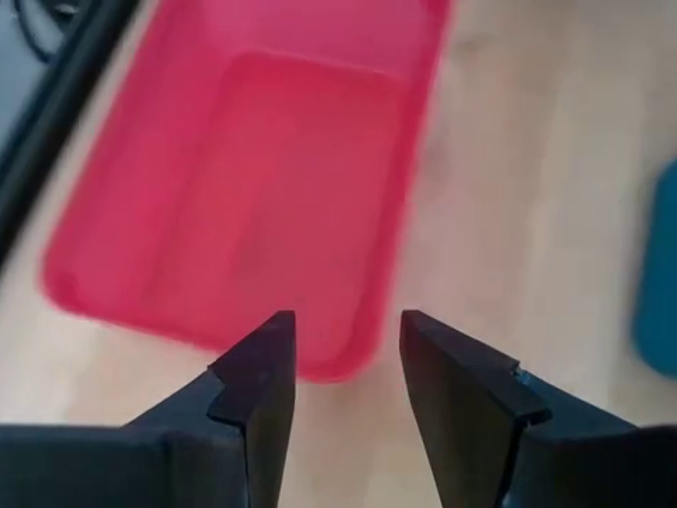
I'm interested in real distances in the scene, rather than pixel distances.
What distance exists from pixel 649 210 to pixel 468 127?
3.85 inches

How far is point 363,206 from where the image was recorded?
0.235m

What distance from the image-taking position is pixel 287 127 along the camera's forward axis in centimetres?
24.8

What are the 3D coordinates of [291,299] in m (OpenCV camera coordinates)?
(-0.023, 0.022, 0.221)

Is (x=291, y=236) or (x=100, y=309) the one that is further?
(x=291, y=236)

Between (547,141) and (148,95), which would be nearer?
(148,95)

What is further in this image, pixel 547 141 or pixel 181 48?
pixel 547 141

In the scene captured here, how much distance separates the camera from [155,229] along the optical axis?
0.222 m

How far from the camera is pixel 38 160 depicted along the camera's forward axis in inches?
9.02

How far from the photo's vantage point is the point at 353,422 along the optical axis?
0.670ft

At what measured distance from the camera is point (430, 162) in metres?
0.243

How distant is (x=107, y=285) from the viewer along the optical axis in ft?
0.639

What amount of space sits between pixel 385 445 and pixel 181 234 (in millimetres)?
141

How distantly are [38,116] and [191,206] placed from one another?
9.5 centimetres

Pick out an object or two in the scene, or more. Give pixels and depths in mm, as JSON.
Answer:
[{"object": "red basket", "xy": [257, 168], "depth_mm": 241}]

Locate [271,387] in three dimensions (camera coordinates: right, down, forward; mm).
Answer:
(-11, 21, 72)

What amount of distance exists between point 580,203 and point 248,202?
0.551 feet

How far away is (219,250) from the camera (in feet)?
0.746
